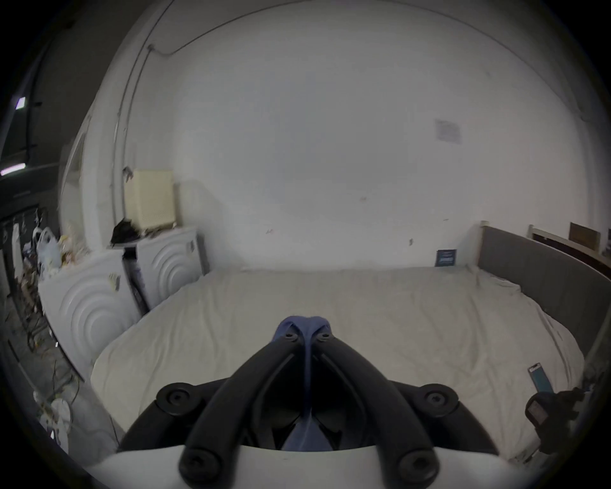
pixel (309, 181) depth:
44.7 in.
pixel (418, 249) depth:
43.2 in.
pixel (410, 269) depth:
41.4 in.
pixel (429, 111) depth:
32.8 in.
pixel (211, 252) depth:
55.9 in.
pixel (172, 246) depth:
39.7 in.
pixel (172, 246) / pixel (418, 249) distance:
66.0 in.
